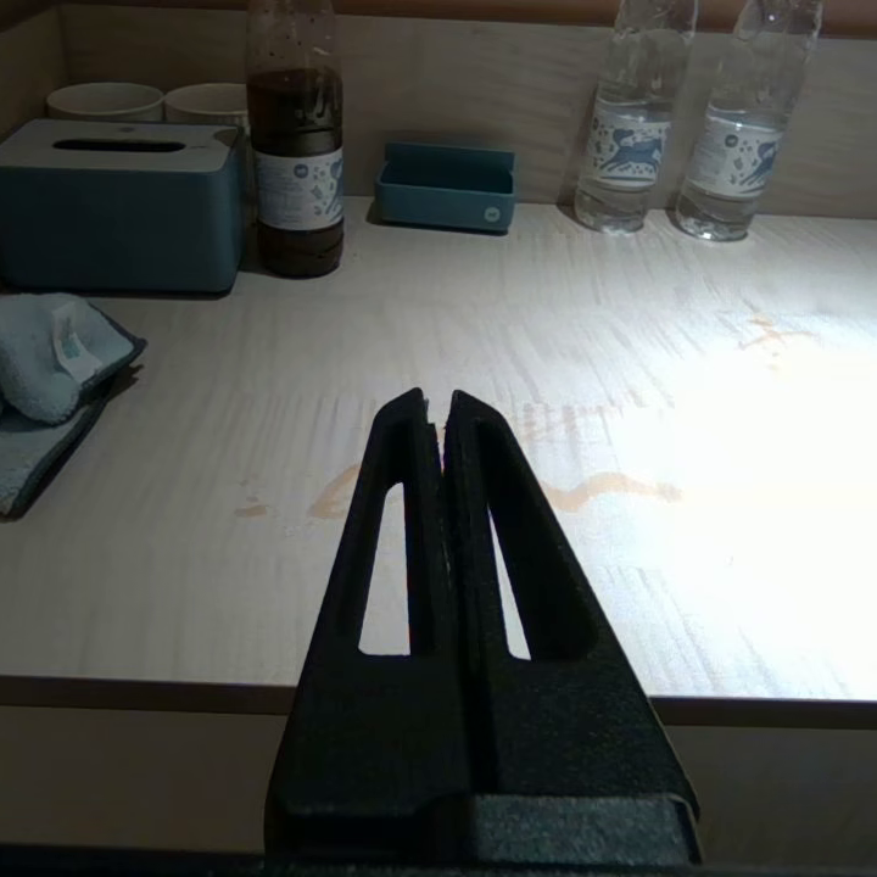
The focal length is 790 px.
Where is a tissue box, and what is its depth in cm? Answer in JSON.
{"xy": [111, 208], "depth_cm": 50.3}
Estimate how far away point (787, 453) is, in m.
0.435
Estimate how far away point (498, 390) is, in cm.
47.0
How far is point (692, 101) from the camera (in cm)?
64.1
